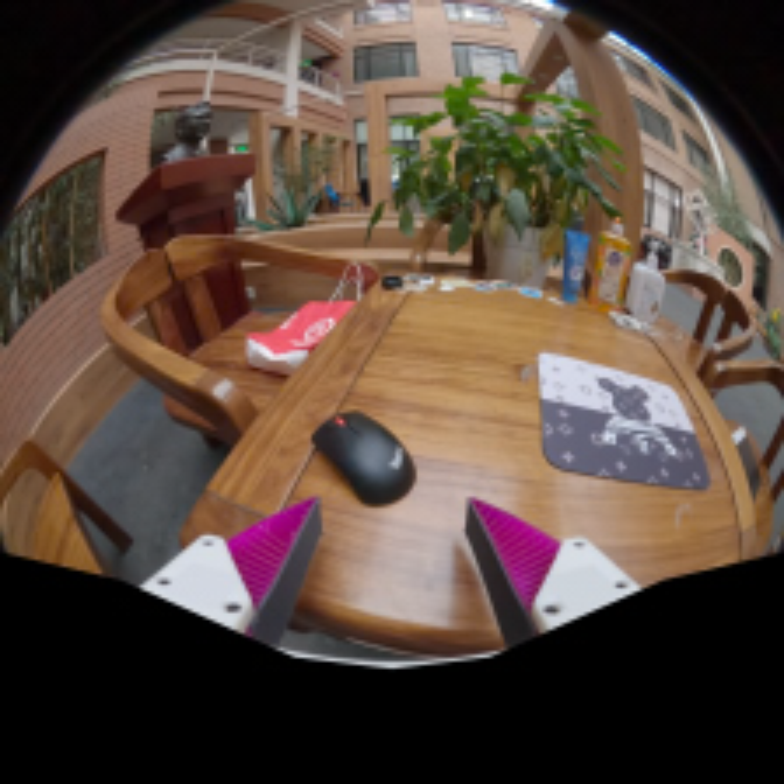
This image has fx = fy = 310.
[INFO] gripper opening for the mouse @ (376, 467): 5.4 cm
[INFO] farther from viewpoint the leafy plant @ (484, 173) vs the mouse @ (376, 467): the leafy plant
